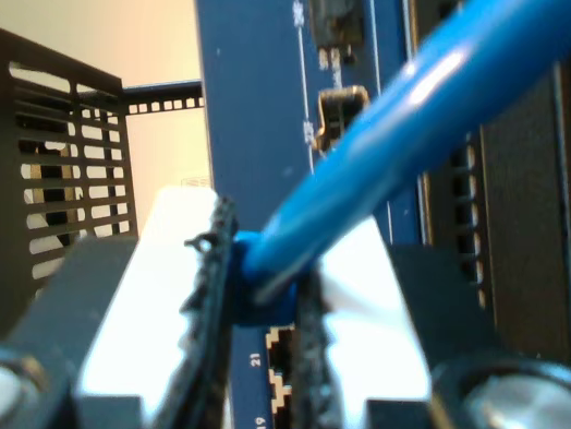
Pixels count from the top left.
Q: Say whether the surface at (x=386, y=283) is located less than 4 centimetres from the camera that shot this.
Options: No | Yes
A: No
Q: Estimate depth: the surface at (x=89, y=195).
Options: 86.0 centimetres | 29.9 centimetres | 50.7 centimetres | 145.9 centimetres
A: 50.7 centimetres
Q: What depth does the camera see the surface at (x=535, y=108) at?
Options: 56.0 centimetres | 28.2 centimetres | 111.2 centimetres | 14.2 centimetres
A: 14.2 centimetres
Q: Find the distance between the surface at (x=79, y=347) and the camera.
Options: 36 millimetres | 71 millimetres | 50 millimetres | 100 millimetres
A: 71 millimetres
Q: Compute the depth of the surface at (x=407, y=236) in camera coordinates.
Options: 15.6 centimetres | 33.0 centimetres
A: 15.6 centimetres
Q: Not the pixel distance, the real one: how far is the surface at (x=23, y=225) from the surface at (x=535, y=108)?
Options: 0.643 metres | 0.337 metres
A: 0.337 metres
